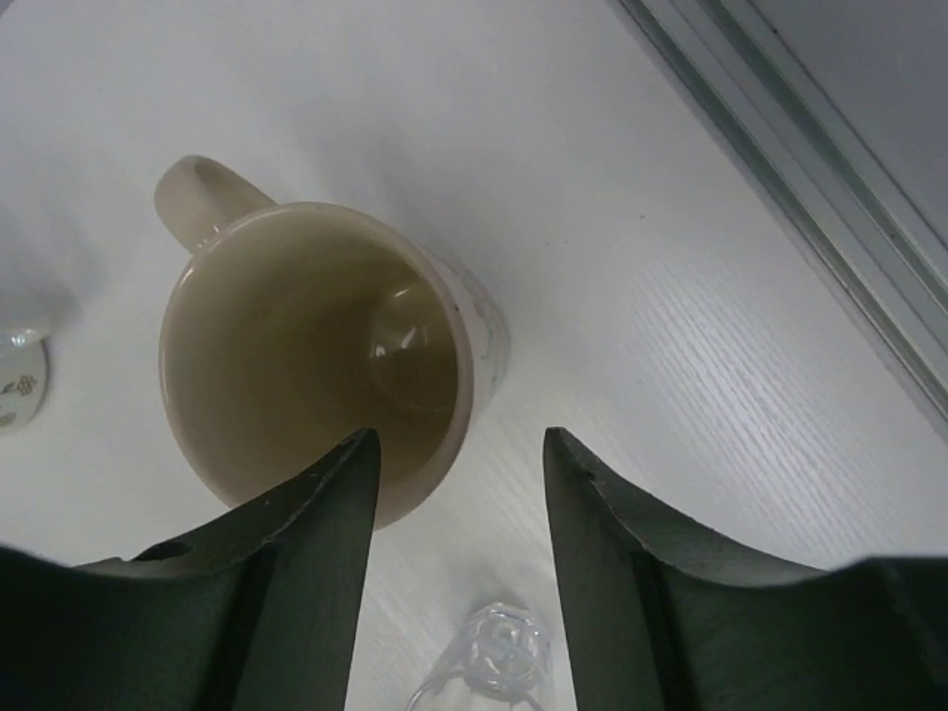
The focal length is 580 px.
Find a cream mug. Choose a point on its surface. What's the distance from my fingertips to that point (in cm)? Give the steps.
Where the fingertips would meet: at (459, 439), depth ≈ 14.9 cm
Cream mug: at (296, 350), depth ≈ 21.8 cm
Forward = object depth − fingertip depth = 21.8 − 14.9 = 6.9 cm
Right of the fingertips ≈ -6.3 cm
Down from the fingertips ≈ -2.4 cm
Total distance = √(forward² + right² + down²) = √(6.9² + (-6.3)² + (-2.4)²) = 9.6 cm
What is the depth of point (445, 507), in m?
0.30
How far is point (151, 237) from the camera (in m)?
0.32
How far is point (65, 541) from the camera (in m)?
0.35
